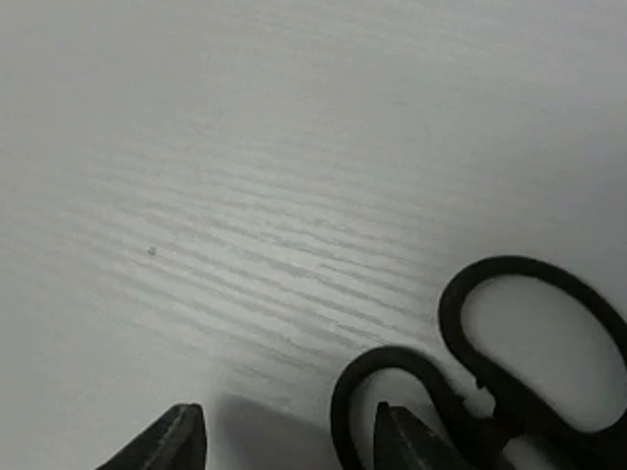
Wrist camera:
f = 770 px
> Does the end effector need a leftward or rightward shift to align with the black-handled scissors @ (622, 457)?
right
